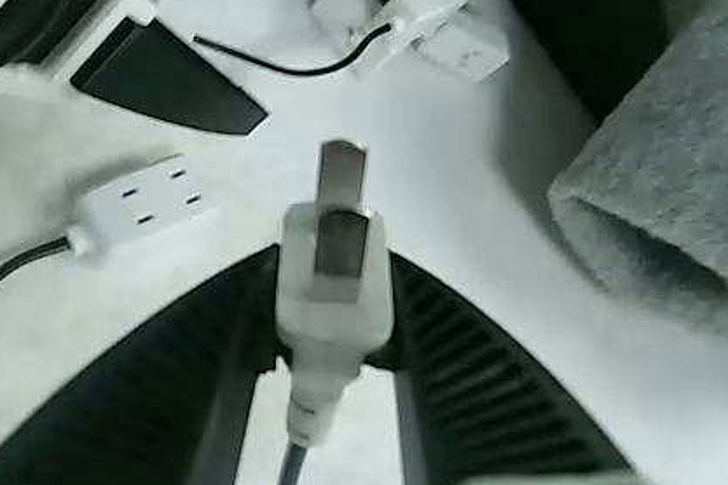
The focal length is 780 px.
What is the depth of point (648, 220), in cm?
36.9
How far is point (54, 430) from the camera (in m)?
0.09
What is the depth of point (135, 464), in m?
0.08
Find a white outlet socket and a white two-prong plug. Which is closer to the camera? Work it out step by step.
White outlet socket: at (142, 198), depth ≈ 30.3 cm
White two-prong plug: at (334, 262), depth ≈ 11.7 cm
Comparison: 11.7 < 30.3
Answer: white two-prong plug
